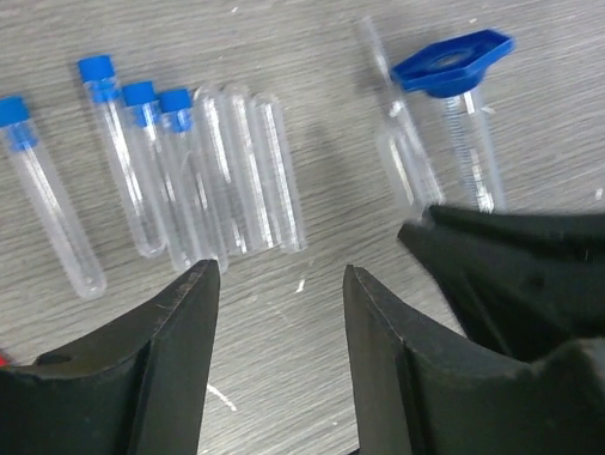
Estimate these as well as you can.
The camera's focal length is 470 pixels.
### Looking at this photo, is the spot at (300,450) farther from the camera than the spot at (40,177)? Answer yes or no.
yes

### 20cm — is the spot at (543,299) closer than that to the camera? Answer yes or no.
yes

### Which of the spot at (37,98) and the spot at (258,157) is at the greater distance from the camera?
spot at (258,157)

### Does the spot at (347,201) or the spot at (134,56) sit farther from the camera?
spot at (347,201)

